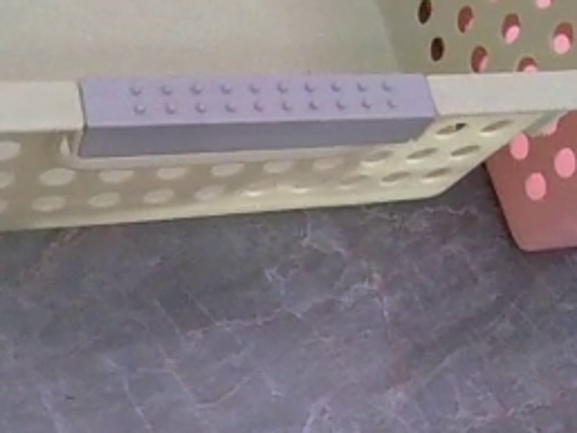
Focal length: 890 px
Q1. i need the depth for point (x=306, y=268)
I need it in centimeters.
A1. 27.1 centimeters or so.

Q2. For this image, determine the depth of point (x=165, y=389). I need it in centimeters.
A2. Its depth is about 23.6 centimeters.

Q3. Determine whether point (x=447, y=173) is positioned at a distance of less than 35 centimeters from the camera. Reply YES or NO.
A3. YES.

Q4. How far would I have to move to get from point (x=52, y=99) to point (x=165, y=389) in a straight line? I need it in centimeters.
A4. I'd say 9.8 centimeters.

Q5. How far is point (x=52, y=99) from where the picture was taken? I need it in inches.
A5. Estimated at 6.6 inches.

